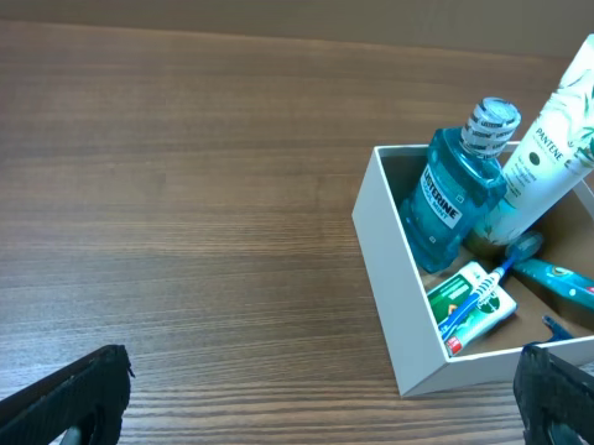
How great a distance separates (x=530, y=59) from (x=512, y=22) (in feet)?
0.25

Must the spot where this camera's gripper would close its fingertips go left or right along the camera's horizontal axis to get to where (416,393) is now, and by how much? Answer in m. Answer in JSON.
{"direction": "right", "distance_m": 0.091}

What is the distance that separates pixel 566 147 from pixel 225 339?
30.4cm

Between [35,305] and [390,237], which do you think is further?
[35,305]

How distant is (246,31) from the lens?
0.59 m

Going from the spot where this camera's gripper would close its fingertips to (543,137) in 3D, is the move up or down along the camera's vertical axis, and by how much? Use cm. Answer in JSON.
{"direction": "up", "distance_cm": 10.0}

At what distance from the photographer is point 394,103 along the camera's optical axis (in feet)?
1.75

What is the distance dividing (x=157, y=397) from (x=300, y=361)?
0.364 ft

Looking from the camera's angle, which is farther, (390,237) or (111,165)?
(111,165)

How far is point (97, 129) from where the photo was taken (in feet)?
1.52

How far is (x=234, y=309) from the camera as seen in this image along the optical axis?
13.89 inches

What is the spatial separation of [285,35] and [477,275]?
17.37 inches

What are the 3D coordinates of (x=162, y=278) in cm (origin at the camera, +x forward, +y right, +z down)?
(36.4, -11.8, 5.0)

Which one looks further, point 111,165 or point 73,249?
point 111,165

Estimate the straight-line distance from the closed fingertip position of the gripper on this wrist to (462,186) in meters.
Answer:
0.24

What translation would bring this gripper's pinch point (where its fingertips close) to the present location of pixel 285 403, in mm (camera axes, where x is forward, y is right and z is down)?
(217, -14, 107)

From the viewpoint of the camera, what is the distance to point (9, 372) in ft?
1.02

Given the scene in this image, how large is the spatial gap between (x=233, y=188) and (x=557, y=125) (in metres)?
0.30

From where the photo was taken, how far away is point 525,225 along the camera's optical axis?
1.138 feet

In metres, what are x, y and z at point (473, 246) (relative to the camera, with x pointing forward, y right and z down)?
(0.398, 0.180, 0.025)

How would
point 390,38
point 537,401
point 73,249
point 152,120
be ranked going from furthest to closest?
point 390,38, point 152,120, point 73,249, point 537,401

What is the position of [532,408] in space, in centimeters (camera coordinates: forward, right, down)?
(8.4, 5.2, 4.1)

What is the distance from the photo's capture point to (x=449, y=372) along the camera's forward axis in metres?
0.26

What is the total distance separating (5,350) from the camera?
321mm

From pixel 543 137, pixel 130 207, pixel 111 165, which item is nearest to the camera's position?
pixel 543 137

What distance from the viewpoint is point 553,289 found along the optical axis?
341 mm

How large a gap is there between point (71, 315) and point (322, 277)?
0.700 ft
